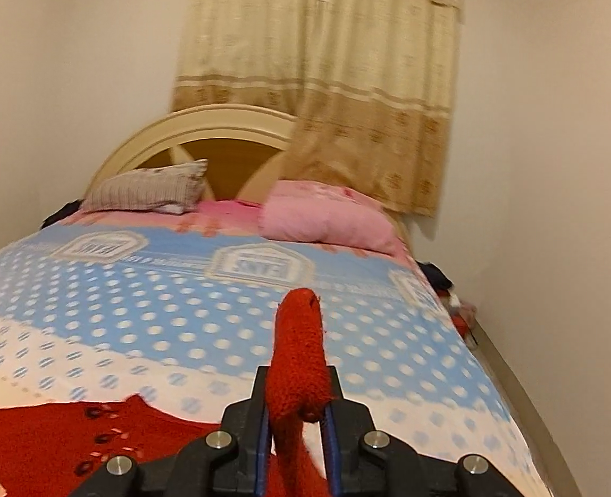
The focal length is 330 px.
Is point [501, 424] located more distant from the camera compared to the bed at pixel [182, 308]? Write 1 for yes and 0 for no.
0
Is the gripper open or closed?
It is closed around a piece of red, fuzzy material.
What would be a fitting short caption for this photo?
Gripper pinching red fabric in a bedroom
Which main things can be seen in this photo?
A bed with pillows and patterned bedding, a curtain, a red cloth, and a dark gripper holding something red and fuzzy.
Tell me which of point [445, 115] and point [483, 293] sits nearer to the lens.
The closer one is point [445, 115].
